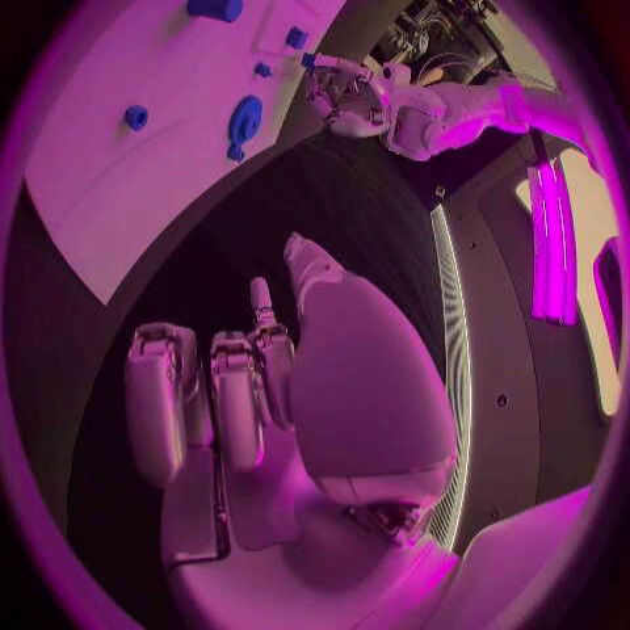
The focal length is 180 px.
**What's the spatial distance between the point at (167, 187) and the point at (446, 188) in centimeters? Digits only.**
332.2

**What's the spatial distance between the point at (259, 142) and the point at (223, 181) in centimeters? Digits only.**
8.9

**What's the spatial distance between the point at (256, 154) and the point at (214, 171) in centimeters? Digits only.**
15.4

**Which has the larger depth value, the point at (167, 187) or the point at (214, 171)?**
point at (214, 171)

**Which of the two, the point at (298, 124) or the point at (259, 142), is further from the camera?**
point at (298, 124)

